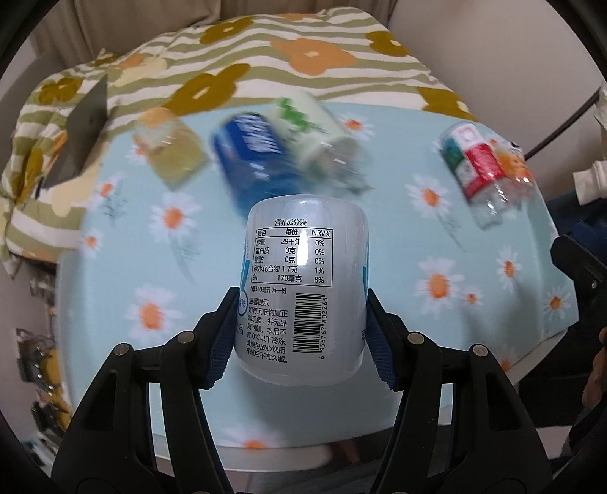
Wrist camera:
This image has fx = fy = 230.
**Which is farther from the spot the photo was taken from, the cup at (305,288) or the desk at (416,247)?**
the desk

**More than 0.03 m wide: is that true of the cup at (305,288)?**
yep

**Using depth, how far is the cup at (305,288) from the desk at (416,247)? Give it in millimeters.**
183 mm

